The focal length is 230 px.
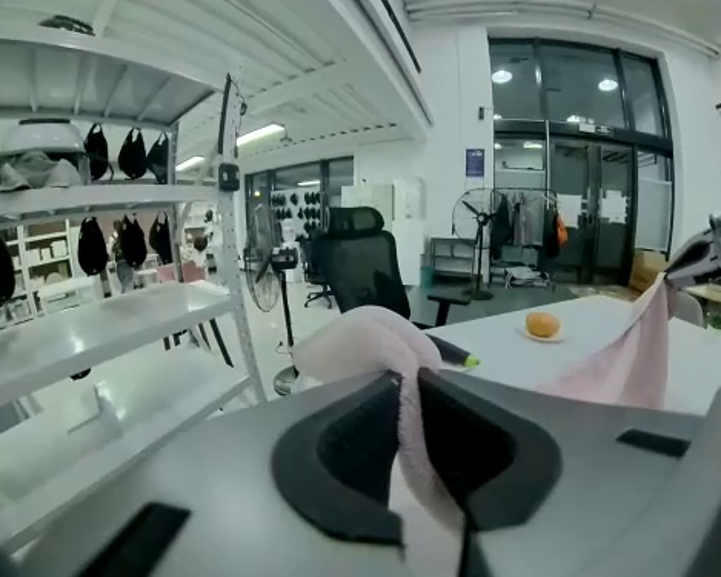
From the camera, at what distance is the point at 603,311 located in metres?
0.543

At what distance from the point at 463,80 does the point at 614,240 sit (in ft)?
11.819

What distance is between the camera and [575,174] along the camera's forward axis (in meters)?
2.314

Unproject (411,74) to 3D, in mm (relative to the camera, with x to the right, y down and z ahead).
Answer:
(442, -2228, 1772)

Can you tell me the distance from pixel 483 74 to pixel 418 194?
7.578 feet

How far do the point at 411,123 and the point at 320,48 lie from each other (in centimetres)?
158.1

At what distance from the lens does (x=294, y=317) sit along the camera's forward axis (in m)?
3.149

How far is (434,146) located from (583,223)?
8.921 feet

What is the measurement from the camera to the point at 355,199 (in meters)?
3.555

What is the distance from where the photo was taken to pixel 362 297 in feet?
3.837

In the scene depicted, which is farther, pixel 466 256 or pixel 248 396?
pixel 466 256

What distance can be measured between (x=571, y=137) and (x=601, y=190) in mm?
979

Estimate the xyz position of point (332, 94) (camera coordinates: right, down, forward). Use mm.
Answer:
(-427, -2287, 2232)

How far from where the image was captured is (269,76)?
176.3 cm

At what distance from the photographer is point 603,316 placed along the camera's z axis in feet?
1.698

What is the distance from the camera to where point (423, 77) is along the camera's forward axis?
2.765 meters

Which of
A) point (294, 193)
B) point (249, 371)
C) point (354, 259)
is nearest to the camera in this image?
point (249, 371)

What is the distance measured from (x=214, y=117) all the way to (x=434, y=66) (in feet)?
11.238

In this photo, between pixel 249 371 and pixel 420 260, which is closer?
pixel 249 371

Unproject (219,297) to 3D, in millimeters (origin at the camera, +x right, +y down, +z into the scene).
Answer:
(-580, 48, 911)

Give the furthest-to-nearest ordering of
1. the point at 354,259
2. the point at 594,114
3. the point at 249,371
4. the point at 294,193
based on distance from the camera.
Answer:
1. the point at 294,193
2. the point at 594,114
3. the point at 354,259
4. the point at 249,371

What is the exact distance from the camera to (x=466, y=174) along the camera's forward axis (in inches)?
117.75

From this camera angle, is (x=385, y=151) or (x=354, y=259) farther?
(x=385, y=151)
